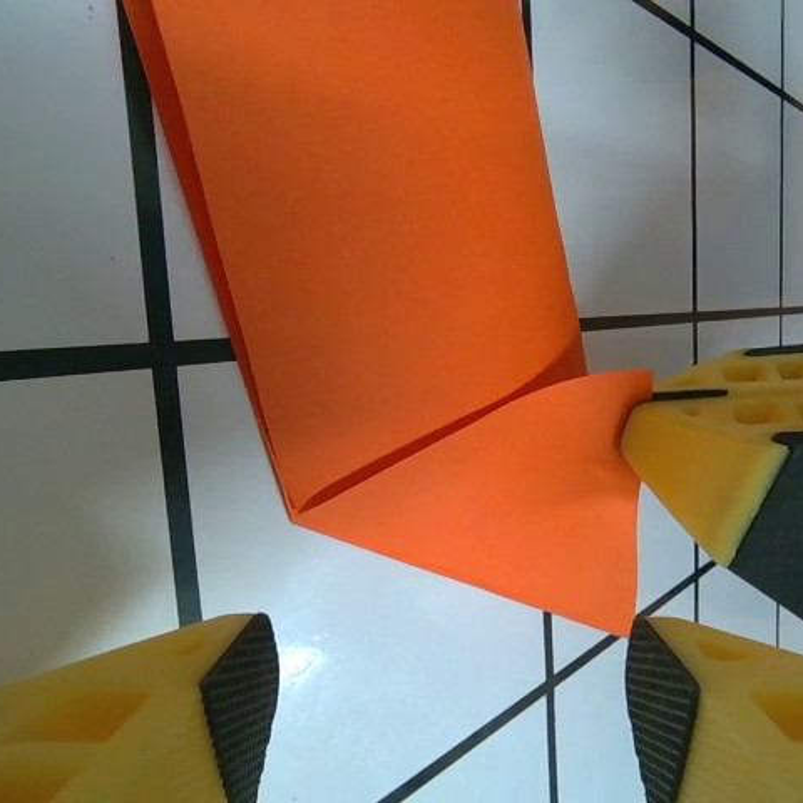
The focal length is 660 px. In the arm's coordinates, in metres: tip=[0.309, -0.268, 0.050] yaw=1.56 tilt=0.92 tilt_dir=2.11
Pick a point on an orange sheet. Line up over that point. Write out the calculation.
Orange sheet: at (353, 138)
Going straight down, the gripper lands at: (284, 586)
Gap right in the image: about 0.015 m
Gap up in the image: about 0.085 m
Image right, in the arm's axes = (cos(yaw), sin(yaw)) = (cos(1.56), sin(1.56)) = (0.011, 1.000)
Image up, in the arm's axes = (-sin(yaw), cos(yaw)) = (-1.000, 0.011)
Move = gap right * image right + gap up * image up = 0.015 * (0.011, 1.000) + 0.085 * (-1.000, 0.011) = (-0.085, 0.016) m
Target = tip + move = (0.309, -0.268) + (-0.085, 0.016) = (0.224, -0.252) m
Length of the move = sqrt((-0.085)^2 + 0.016^2) = 0.086 m
Already lined up (within 0.02 m)? 0.086 >= 0.02, so no
